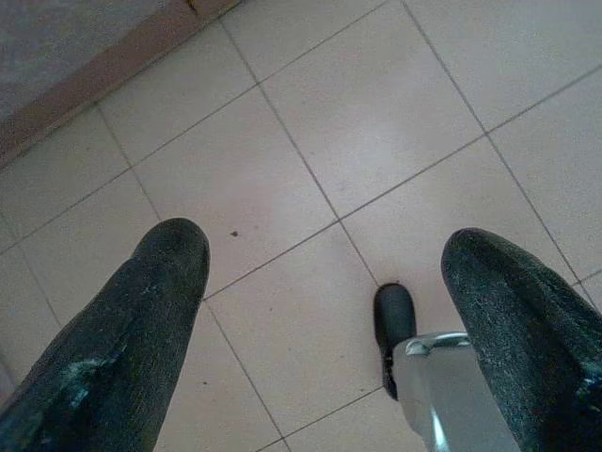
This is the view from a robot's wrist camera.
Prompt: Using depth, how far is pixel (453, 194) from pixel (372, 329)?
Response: 0.273 metres

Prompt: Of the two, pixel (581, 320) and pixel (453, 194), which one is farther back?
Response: pixel (453, 194)

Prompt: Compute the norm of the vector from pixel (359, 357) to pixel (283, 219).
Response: 0.280 metres

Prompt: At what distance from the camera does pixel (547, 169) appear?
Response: 0.625 metres

